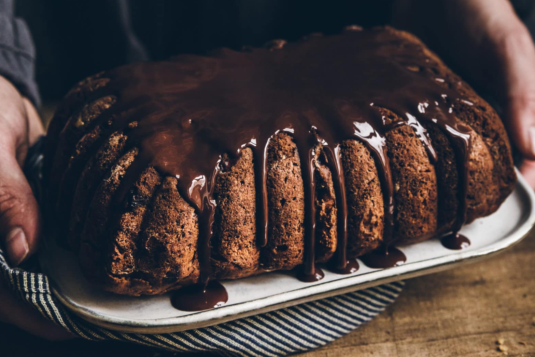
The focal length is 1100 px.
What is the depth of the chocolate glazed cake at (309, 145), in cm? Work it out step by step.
Endpoints: (43, 201), (505, 127)
Physical size ≈ 24.9 cm
Apparent size = √((505 - 43)² + (201 - 127)²) = 468 px
Depth = focal length · physical size / apparent size = 1100 · 24.9 / 468 = 58.5 cm
